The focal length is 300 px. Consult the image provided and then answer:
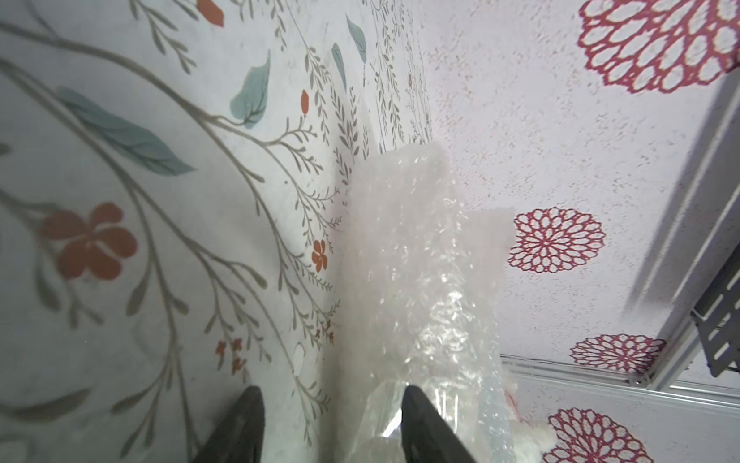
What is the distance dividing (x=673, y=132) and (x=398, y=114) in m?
0.390

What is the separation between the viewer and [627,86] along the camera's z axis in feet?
1.314

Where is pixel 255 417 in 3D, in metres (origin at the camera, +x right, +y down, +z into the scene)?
(-0.033, 0.050, 0.083)

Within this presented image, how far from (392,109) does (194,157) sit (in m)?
0.203

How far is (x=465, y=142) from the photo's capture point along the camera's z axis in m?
0.486

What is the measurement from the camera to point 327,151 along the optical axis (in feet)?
0.476

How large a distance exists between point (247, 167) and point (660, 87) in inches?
19.80

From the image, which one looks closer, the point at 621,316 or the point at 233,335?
the point at 233,335

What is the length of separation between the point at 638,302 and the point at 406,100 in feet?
2.154

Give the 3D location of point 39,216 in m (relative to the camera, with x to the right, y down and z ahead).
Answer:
(-0.059, -0.003, 0.047)

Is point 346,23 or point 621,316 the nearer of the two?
point 346,23

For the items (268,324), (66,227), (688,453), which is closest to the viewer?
(66,227)

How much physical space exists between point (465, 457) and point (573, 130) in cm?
48.6

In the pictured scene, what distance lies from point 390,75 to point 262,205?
19.4 cm

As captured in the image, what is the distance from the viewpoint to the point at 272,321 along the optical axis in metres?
0.099

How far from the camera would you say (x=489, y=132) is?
1.533 feet

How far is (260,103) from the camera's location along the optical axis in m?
0.102

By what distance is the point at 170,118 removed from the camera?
70 mm

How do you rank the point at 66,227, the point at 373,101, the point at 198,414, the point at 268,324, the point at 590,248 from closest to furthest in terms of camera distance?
the point at 66,227
the point at 198,414
the point at 268,324
the point at 373,101
the point at 590,248

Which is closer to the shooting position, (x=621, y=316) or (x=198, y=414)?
(x=198, y=414)

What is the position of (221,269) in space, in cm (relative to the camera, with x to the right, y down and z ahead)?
(-4.3, 1.0, 8.2)

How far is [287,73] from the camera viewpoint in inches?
4.71

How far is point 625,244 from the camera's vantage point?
0.567 metres
